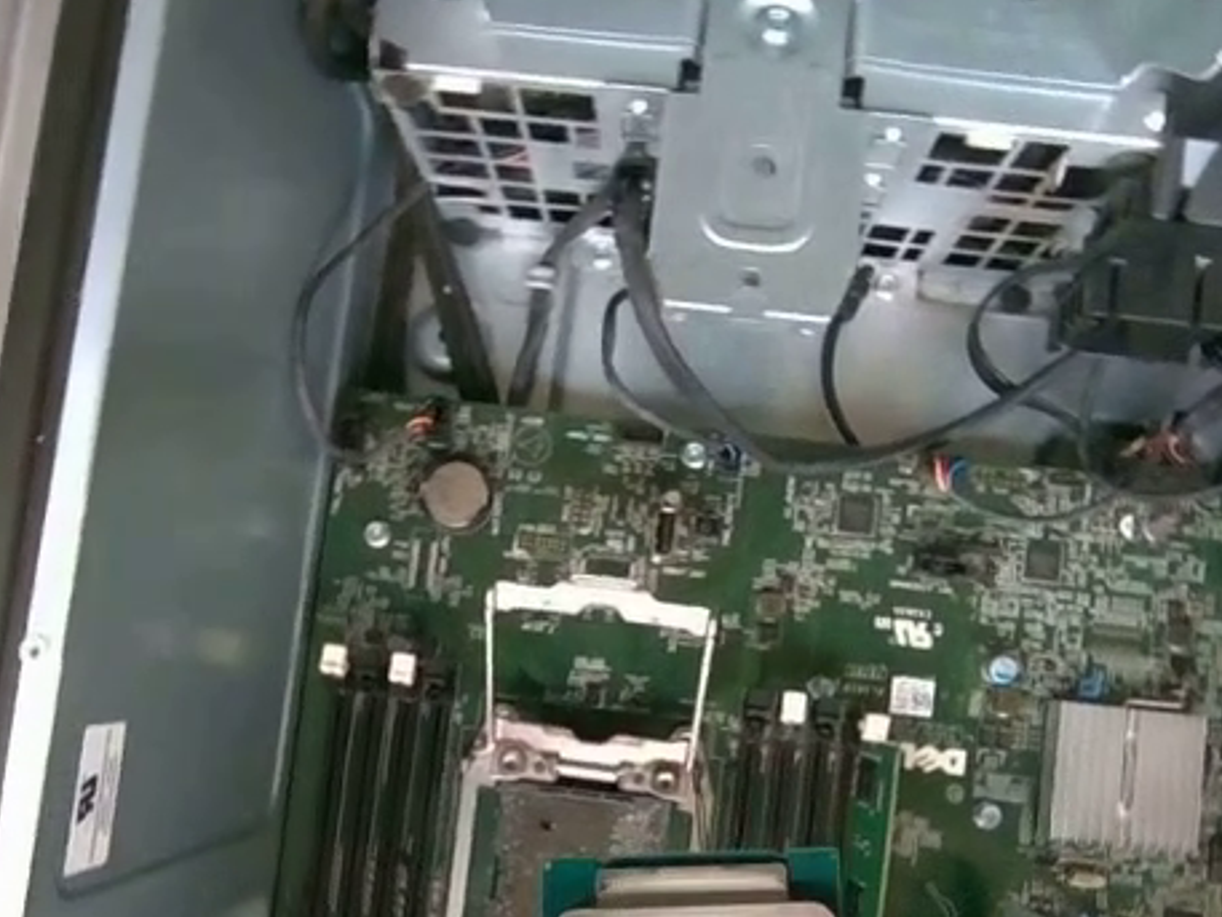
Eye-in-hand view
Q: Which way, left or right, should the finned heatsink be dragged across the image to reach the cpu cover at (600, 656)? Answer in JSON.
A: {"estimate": "left"}
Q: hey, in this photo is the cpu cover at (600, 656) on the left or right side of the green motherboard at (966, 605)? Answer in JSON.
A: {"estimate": "left"}
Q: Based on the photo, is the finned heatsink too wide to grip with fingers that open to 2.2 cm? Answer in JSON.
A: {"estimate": true}
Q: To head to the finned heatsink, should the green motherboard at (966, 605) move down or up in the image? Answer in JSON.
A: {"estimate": "down"}
